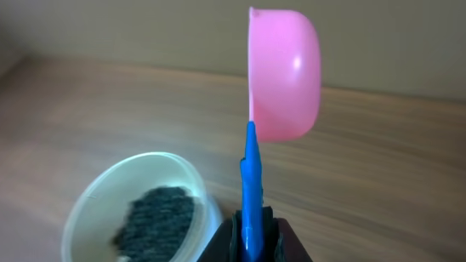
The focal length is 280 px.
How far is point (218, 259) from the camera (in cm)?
6.5
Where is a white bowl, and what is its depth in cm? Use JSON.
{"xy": [150, 170], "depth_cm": 37.8}
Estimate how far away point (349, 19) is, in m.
0.388
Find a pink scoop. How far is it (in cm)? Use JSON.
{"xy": [285, 76], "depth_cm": 12.5}
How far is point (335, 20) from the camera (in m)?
0.399
